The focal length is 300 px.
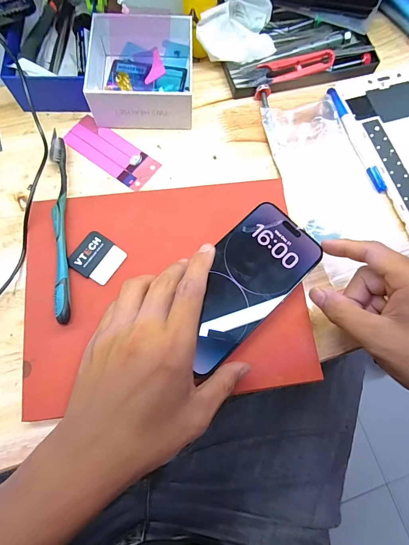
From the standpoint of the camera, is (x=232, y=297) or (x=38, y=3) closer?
(x=232, y=297)

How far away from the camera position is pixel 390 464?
2.830ft

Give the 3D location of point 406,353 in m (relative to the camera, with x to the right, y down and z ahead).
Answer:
(0.136, 0.055, 0.205)

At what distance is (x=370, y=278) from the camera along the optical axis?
9.76 inches

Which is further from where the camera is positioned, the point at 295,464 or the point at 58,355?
the point at 295,464

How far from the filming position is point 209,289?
0.265m

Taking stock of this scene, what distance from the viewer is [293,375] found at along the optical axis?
0.260m

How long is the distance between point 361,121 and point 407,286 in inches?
8.52

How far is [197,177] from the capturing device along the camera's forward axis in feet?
1.034

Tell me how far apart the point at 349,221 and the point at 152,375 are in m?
0.247

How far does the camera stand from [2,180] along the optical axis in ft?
0.992

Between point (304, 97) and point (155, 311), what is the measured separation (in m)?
0.302

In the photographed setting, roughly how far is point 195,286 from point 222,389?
79 millimetres

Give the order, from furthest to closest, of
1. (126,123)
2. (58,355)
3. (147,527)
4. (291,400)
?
(291,400)
(147,527)
(126,123)
(58,355)

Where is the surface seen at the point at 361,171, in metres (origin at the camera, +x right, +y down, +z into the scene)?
(0.164, -0.106, 0.319)

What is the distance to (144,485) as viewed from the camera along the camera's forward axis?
1.366 ft

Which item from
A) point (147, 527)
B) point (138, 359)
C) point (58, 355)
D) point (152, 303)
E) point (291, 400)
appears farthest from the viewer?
point (291, 400)

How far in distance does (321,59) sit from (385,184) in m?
0.152

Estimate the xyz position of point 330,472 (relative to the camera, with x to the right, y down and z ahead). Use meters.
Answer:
(0.159, 0.253, 0.385)

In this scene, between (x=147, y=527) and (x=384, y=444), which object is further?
(x=384, y=444)

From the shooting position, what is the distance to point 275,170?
1.042ft

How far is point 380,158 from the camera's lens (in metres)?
0.321

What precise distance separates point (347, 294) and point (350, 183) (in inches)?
5.08
